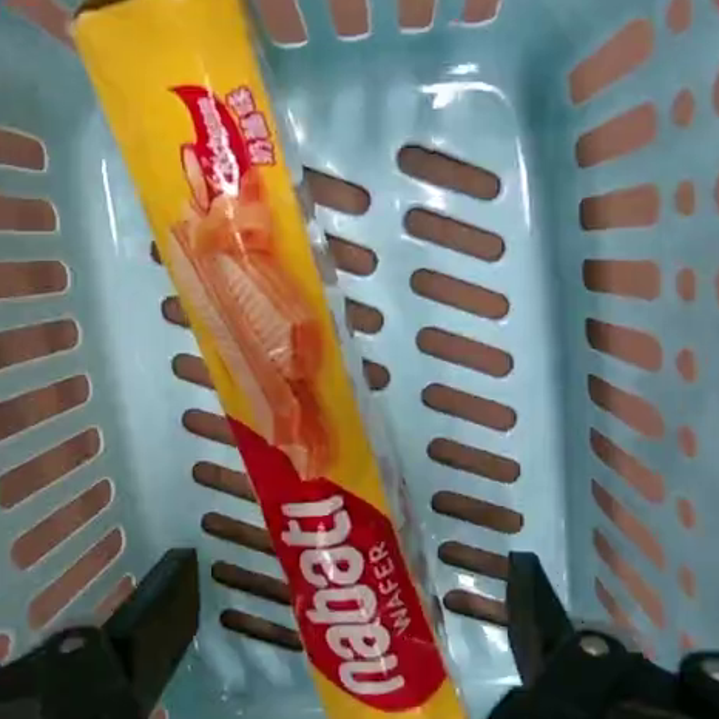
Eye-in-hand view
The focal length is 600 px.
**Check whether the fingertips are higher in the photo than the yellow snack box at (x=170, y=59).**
Nope.

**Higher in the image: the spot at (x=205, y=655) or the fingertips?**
The fingertips are higher in the image.

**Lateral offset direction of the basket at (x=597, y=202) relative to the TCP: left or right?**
Right for the basket at (x=597, y=202).

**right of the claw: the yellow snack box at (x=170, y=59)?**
nope

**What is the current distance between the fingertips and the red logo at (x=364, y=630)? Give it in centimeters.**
Something like 1.9 cm.

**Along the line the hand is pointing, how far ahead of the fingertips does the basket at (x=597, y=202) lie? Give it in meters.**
The basket at (x=597, y=202): 0.040 m.

